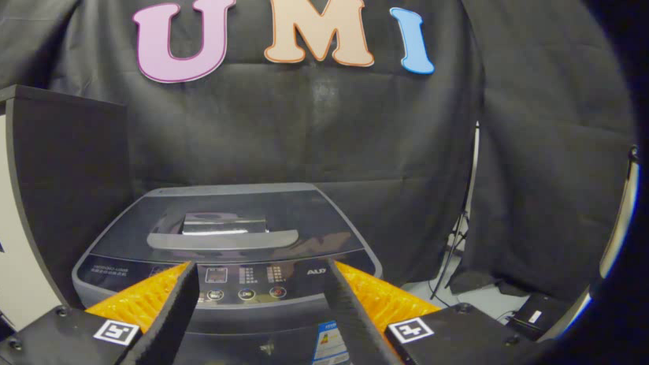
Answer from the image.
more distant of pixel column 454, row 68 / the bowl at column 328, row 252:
Not found
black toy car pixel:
Not visible
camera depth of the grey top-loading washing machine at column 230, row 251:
11.8 inches
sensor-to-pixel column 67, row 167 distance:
8.4 inches
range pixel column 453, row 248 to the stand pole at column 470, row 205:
9.7 inches
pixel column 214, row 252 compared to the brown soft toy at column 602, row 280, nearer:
Not in the image
